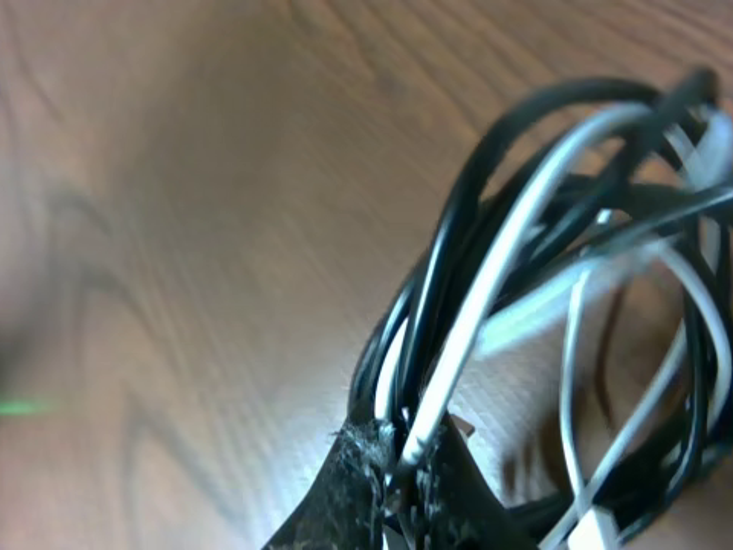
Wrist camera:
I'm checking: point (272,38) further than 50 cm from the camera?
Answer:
no
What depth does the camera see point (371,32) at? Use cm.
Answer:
25.4 cm
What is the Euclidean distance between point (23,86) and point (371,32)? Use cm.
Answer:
40.3 cm
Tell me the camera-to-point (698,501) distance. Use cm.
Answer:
13.9 cm
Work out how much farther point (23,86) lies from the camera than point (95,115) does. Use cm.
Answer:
9.0 cm
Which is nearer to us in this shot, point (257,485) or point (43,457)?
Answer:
point (257,485)
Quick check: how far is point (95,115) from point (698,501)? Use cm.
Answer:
43.8 cm
